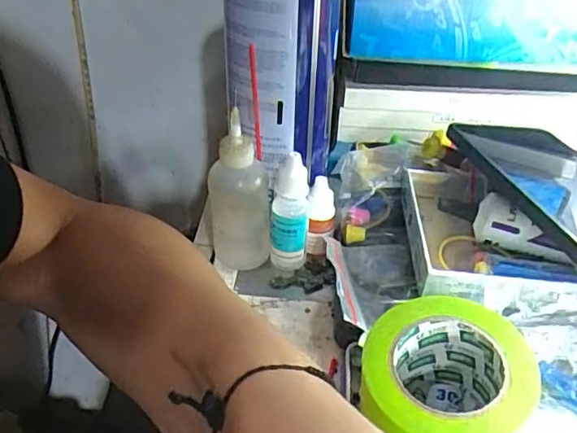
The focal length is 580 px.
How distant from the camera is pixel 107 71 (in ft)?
1.924

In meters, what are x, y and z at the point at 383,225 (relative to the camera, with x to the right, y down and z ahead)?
(0.060, 0.006, 0.363)

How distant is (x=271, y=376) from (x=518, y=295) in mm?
175

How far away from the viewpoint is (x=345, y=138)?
0.462 meters

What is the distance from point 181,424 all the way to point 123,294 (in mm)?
90

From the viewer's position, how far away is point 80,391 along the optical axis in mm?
957

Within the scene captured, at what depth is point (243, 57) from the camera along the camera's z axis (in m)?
0.317

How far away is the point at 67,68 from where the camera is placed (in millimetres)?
576

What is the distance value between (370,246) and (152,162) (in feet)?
1.188

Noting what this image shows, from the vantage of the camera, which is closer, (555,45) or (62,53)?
(555,45)

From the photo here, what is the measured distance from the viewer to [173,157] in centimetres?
64.4

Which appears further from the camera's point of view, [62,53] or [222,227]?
[62,53]

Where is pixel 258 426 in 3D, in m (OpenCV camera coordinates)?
(-0.008, 0.053, 0.146)

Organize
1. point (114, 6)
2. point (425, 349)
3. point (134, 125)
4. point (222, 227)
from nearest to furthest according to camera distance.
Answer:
point (425, 349)
point (222, 227)
point (114, 6)
point (134, 125)

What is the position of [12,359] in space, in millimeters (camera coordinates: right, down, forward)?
(-420, 217, 878)

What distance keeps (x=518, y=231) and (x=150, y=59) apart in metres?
0.402

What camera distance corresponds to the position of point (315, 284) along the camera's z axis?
0.358 meters

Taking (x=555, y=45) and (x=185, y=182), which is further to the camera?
(x=185, y=182)

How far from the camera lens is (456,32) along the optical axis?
0.370 metres

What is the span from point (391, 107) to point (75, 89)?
332mm

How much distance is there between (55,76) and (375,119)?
33.5 centimetres

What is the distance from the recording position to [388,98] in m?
0.442

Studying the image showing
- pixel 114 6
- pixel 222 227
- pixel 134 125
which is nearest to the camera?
pixel 222 227
